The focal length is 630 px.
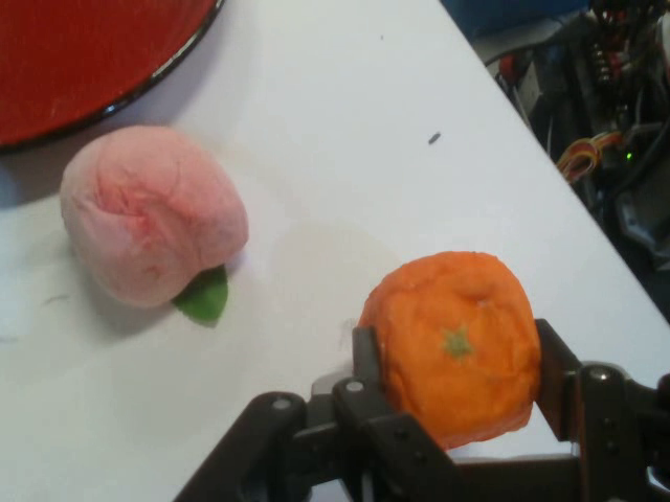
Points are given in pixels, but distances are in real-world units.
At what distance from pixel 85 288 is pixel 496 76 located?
1.930 feet

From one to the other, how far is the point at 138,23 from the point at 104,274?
6.09 inches

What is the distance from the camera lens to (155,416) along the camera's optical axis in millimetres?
261

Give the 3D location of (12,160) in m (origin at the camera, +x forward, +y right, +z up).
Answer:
(0.302, -0.153, 0.043)

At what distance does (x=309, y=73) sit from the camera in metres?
0.329

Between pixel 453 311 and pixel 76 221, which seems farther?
pixel 76 221

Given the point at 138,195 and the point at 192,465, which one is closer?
the point at 138,195

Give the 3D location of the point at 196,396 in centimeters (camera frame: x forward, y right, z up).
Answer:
(26.5, -5.8, -6.1)

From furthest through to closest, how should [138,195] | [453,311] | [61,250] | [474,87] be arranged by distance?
[474,87], [61,250], [138,195], [453,311]

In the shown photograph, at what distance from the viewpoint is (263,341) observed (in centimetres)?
27.5

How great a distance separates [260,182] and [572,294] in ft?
0.505

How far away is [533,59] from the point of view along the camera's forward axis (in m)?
0.675

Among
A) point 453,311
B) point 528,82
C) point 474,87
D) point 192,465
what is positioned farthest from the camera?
point 528,82

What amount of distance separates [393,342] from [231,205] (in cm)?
11.0

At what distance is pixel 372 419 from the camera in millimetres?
117

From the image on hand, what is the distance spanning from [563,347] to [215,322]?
0.524ft

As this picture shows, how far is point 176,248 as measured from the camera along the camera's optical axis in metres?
0.241

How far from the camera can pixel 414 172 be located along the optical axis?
31.0 cm

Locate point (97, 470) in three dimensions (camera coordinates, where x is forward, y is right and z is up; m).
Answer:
(0.253, -0.094, -0.087)

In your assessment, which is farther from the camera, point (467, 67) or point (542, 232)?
point (467, 67)

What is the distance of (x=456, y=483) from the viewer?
3.76 inches

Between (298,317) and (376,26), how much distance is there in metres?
0.168

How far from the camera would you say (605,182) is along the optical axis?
0.645m
